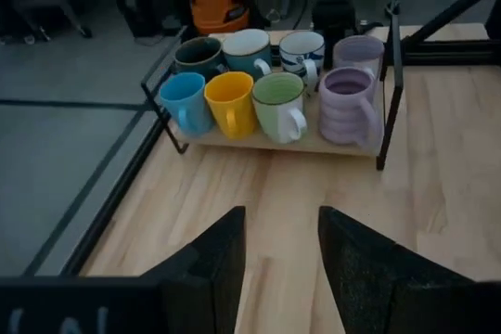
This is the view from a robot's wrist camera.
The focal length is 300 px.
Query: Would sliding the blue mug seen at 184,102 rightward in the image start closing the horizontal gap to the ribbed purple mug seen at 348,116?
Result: Yes
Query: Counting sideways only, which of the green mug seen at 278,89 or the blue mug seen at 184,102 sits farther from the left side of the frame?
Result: The green mug
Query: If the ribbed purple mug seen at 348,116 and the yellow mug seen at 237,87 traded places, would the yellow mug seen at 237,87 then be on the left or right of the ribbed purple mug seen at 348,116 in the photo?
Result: Right
